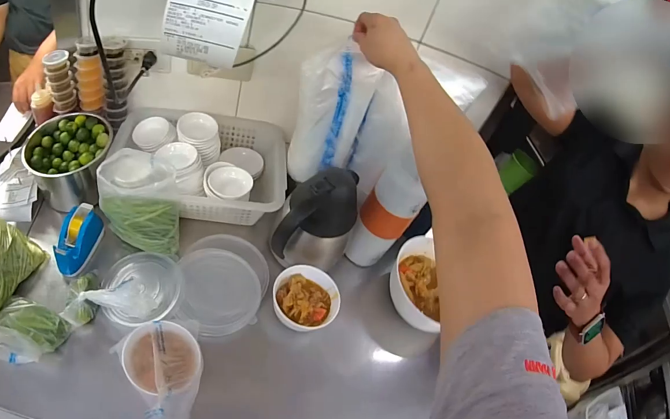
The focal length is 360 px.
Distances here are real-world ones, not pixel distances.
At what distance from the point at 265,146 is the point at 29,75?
0.619 meters

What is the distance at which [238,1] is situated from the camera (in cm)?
28.0

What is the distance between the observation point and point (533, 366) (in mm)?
178

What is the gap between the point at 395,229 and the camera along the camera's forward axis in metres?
0.635

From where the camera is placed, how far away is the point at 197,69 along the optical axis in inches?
22.17

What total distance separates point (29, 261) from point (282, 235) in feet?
1.398

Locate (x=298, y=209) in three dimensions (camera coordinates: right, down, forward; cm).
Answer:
(-5.1, 0.0, 49.6)

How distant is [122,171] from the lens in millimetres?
472

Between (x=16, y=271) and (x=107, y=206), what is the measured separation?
20.4 cm

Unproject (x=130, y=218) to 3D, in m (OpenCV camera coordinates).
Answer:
(-0.298, 0.012, 0.460)

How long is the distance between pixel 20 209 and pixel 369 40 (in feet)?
2.151

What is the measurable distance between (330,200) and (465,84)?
30.1cm

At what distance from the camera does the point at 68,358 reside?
376 millimetres

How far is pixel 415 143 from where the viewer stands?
0.354 metres

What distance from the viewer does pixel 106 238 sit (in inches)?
21.76

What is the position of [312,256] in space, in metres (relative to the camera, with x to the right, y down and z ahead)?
(-0.036, 0.077, 0.581)

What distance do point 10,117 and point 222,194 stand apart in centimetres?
62.3

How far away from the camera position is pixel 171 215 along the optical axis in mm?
498
